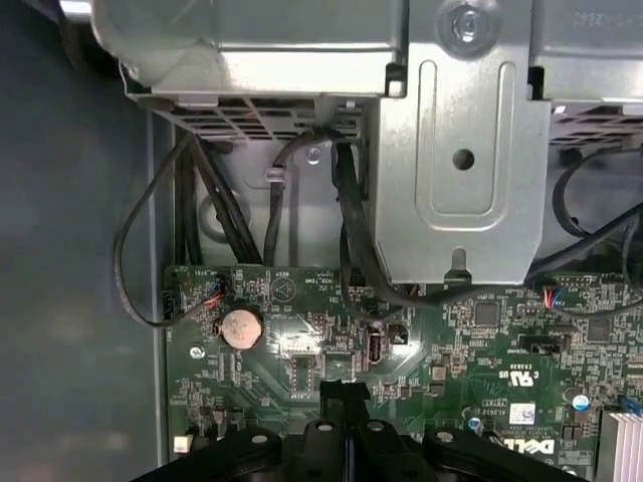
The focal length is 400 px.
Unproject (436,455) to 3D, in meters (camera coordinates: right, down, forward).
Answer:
(0.030, 0.055, 0.104)

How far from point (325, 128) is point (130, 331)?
0.395ft

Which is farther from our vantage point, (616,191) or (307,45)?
(616,191)

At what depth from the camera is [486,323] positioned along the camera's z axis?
20.3 centimetres

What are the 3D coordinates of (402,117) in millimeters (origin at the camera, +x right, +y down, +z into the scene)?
(23, -36, 112)

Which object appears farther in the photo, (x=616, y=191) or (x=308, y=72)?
(x=616, y=191)

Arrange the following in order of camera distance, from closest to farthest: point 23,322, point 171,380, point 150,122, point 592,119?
1. point 23,322
2. point 592,119
3. point 150,122
4. point 171,380

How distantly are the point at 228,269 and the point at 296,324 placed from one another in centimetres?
4.5

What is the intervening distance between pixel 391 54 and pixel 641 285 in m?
0.17

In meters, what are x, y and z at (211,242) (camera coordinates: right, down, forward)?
(-0.060, -0.002, 0.216)

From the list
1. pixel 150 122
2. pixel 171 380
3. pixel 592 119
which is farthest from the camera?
pixel 171 380

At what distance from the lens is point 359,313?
199 millimetres

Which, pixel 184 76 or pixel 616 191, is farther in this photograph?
pixel 616 191

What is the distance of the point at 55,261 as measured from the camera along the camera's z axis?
0.12m

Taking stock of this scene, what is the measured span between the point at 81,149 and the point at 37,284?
0.05 metres

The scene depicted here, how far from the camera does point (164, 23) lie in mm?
104

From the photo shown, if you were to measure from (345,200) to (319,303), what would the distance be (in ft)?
0.29

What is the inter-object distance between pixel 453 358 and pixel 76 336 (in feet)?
0.56

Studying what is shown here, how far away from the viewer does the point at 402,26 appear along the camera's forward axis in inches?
4.32

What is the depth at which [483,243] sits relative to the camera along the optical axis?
11.5 cm

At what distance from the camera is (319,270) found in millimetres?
201

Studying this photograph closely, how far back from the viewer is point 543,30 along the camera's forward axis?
110 millimetres

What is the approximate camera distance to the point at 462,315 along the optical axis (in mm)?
202
